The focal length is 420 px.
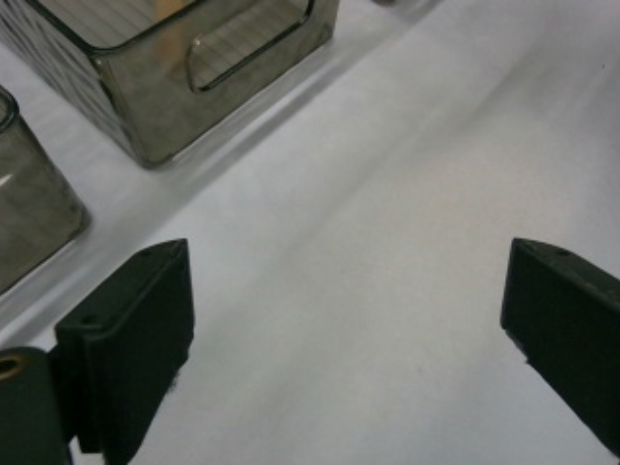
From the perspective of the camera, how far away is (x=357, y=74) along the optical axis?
25.8 centimetres

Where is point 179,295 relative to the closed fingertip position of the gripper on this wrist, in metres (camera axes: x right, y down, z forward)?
(-0.039, 0.006, -0.023)

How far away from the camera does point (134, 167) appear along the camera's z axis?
21.6 centimetres

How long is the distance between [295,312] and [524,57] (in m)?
0.234

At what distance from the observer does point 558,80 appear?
0.899 feet

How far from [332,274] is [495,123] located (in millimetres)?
143

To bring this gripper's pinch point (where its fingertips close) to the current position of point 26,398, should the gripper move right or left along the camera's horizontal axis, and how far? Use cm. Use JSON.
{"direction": "left", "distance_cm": 4.8}

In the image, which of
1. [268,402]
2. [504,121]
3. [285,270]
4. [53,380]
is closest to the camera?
[53,380]

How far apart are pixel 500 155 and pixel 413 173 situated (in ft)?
0.185

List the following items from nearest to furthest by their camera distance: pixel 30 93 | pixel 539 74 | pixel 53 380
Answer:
pixel 53 380, pixel 30 93, pixel 539 74

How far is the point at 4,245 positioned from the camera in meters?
0.163

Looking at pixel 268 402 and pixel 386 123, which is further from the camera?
pixel 386 123

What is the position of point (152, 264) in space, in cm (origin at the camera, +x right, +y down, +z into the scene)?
(-3.2, 0.6, 8.5)

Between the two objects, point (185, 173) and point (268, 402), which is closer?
point (268, 402)

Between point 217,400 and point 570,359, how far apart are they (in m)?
0.137

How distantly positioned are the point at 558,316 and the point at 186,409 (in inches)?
5.69

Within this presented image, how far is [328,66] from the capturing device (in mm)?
258

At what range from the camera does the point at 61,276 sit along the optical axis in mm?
189

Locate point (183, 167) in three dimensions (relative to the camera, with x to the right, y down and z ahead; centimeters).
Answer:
(-6.6, -3.4, 21.8)

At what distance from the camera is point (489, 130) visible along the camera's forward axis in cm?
25.0

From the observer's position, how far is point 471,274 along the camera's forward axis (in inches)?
8.24

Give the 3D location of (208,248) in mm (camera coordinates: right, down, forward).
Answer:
(-48, 8, 202)

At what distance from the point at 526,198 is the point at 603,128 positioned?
0.084 metres

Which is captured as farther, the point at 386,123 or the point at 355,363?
the point at 386,123

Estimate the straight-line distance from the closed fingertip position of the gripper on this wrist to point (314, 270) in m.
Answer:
0.090

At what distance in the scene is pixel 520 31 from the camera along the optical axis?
290mm

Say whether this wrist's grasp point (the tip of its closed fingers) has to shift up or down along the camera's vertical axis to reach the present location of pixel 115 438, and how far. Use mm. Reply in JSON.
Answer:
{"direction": "down", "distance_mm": 26}
